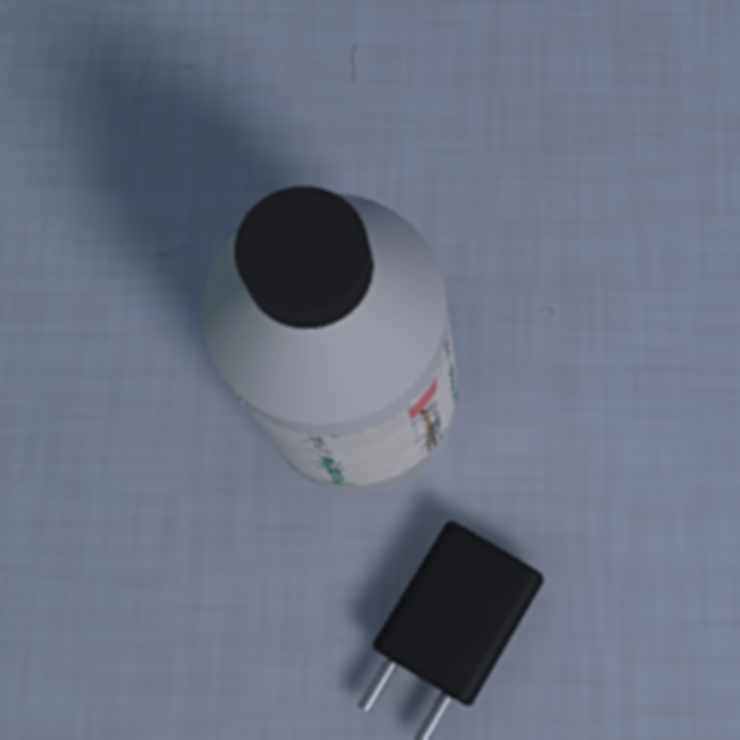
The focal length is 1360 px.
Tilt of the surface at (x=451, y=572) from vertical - 90 degrees
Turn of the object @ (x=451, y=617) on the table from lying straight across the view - 58 degrees
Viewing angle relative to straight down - 17 degrees
